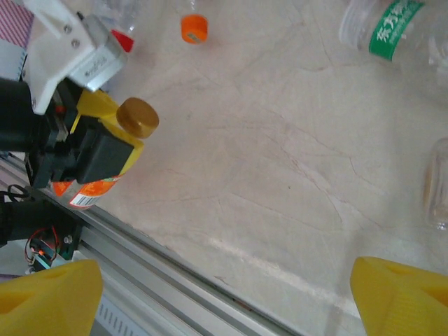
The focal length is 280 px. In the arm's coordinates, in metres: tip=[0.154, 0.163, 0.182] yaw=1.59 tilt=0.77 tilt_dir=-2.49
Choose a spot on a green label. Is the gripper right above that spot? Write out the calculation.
Green label: at (392, 25)
Spot straight below the gripper: (324, 231)
Gap right in the image ≈ 0.064 m
Gap up in the image ≈ 0.146 m
Image right, in the arm's axes = (cos(yaw), sin(yaw)) = (cos(1.59), sin(1.59)) = (-0.019, 1.000)
Image up, in the arm's axes = (-sin(yaw), cos(yaw)) = (-1.000, -0.019)
Move = gap right × image right + gap up × image up = 0.064 × (-0.019, 1.000) + 0.146 × (-1.000, -0.019) = (-0.147, 0.061) m
New position = tip + move = (0.154, 0.163) + (-0.147, 0.061) = (0.007, 0.224) m
Distance to move = √((-0.147)² + 0.061²) = 0.159 m
Lined up (within 0.02 m)? 0.159 ≥ 0.02, so no
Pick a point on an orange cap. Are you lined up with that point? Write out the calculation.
Orange cap: at (194, 28)
Spot straight below the gripper: (324, 231)
Gap right in the image ≈ -0.115 m
Gap up in the image ≈ 0.215 m
Image right, in the arm's axes = (cos(yaw), sin(yaw)) = (cos(1.59), sin(1.59)) = (-0.019, 1.000)
Image up, in the arm's axes = (-sin(yaw), cos(yaw)) = (-1.000, -0.019)
Move = gap right × image right + gap up × image up = -0.115 × (-0.019, 1.000) + 0.215 × (-1.000, -0.019) = (-0.213, -0.119) m
New position = tip + move = (0.154, 0.163) + (-0.213, -0.119) = (-0.059, 0.044) m
Distance to move = √((-0.213)² + (-0.119)²) = 0.244 m
Lined up (within 0.02 m)? 0.244 ≥ 0.02, so no
